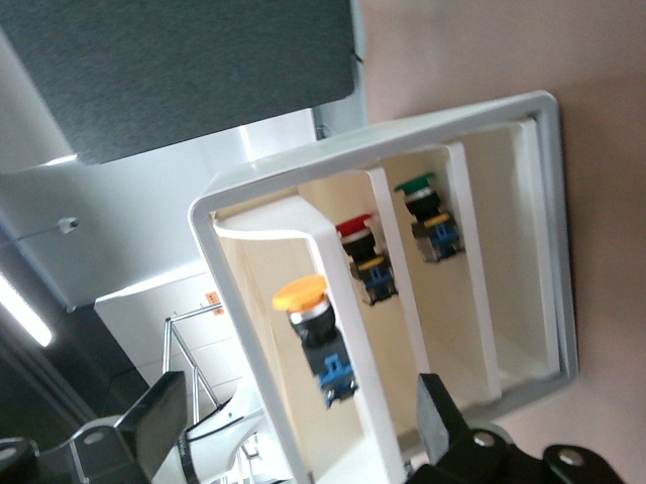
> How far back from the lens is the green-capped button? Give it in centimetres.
Approximately 35.1 cm
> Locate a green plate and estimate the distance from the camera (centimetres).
Can't see any green plate
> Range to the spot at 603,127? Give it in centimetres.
Approximately 27.5 cm
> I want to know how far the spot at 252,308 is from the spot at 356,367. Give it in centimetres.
Approximately 12.9 cm
